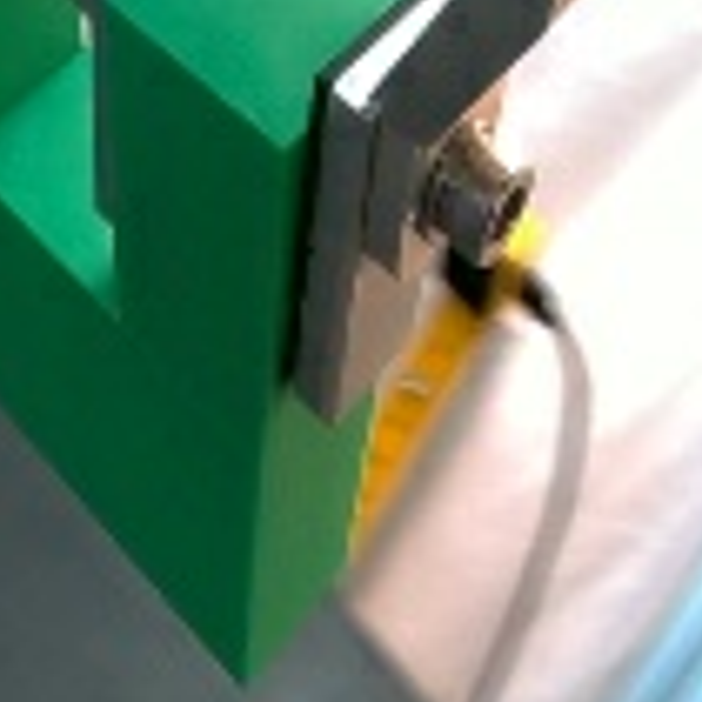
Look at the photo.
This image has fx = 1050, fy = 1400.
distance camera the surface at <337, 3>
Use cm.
Around 12.9 cm.
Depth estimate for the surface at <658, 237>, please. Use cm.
Around 60.0 cm.
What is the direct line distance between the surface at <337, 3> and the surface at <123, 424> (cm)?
Around 6.8 cm.
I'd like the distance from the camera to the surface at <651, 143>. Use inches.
Around 23.9 in.
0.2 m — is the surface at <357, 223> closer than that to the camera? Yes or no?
Yes.
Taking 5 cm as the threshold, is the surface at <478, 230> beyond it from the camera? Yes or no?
Yes.
